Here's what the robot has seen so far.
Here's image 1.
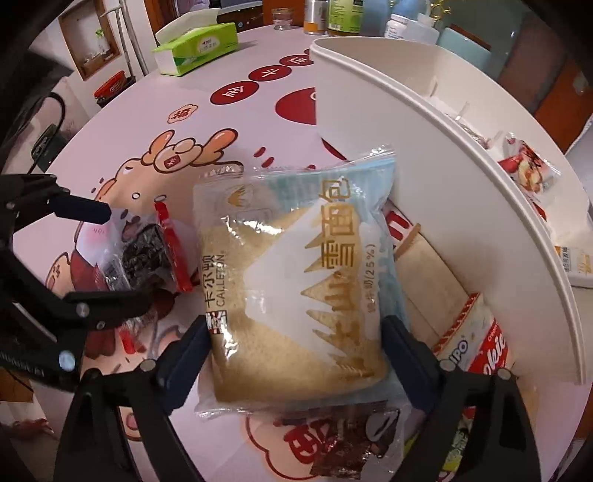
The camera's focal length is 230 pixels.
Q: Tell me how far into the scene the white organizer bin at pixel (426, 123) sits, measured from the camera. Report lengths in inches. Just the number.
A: 3.3
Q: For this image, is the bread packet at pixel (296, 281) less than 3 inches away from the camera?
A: No
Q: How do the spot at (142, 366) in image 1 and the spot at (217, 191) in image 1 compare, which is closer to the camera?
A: spot at (142, 366) in image 1
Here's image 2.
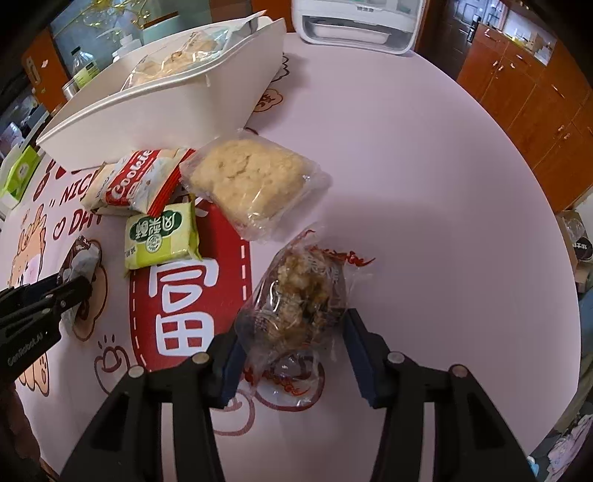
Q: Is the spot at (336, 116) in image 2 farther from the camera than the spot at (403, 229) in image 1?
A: Yes
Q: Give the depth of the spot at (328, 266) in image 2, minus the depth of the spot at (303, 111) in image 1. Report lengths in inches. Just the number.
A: -3.4
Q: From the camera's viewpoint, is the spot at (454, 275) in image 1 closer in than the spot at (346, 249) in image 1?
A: No
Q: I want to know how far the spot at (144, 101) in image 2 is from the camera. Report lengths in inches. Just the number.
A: 4.0
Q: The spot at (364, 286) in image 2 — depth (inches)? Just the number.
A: 5.2
